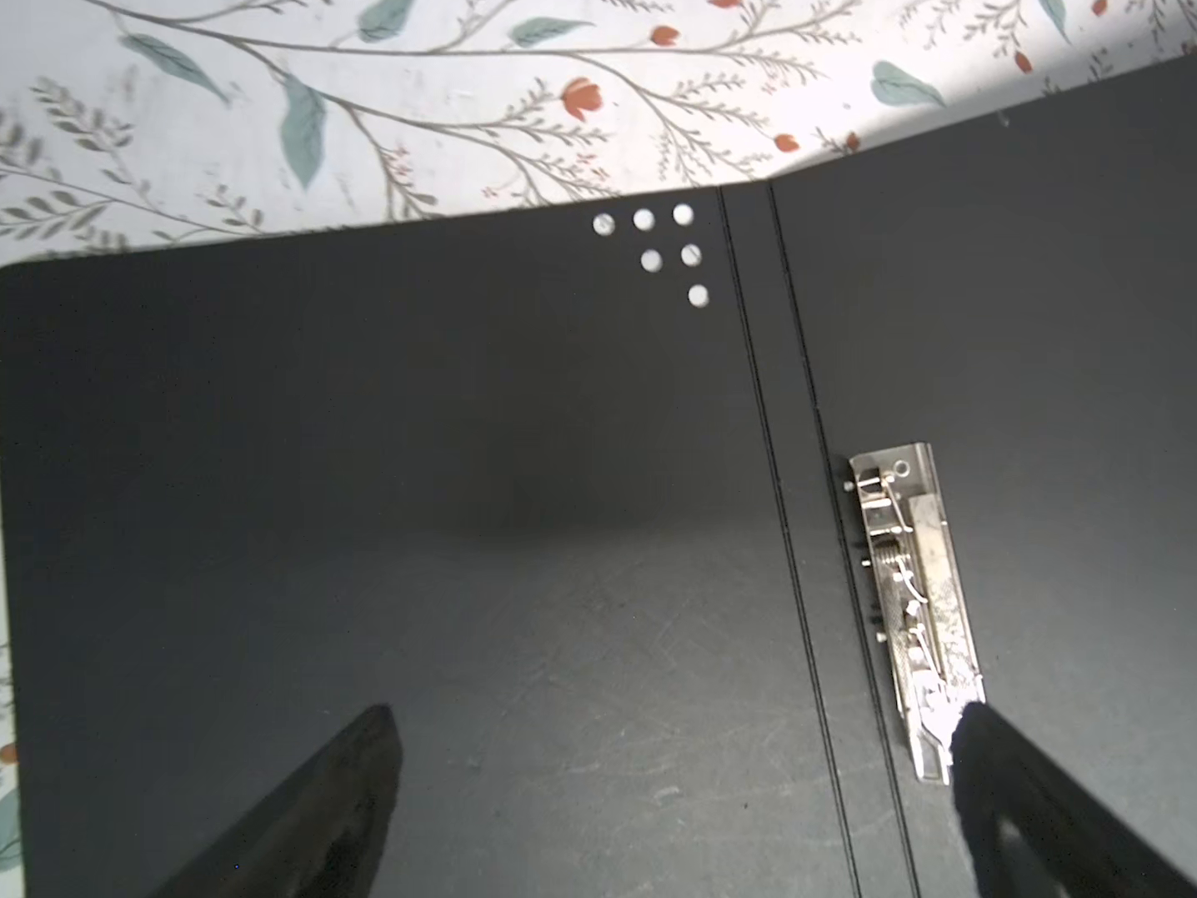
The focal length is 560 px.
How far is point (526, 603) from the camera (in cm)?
18.5
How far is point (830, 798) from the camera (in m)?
0.189
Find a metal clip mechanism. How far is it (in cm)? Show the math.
Location: (926, 635)
Edges: (882, 623), (965, 605)
Apparent size = √((965 − 882)² + (623 − 605)²) = 85 px
Actual size ≈ 3.2 cm
Depth = focal length × actual size ÷ apparent size = 560 × 3.2 ÷ 85 = 21.1 cm
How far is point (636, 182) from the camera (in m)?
0.210
